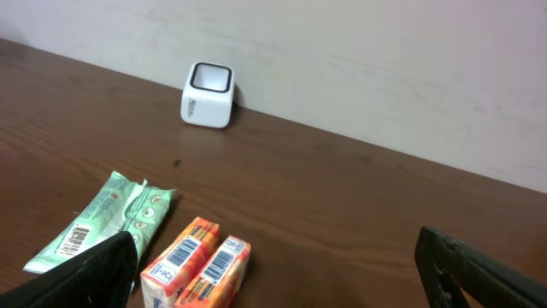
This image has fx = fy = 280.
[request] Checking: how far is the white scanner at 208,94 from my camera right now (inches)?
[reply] ~19.3 in.
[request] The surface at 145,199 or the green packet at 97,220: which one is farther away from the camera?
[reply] The surface at 145,199.
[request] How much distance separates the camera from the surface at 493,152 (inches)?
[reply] ~22.1 in.
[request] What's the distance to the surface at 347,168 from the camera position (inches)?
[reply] ~19.4 in.
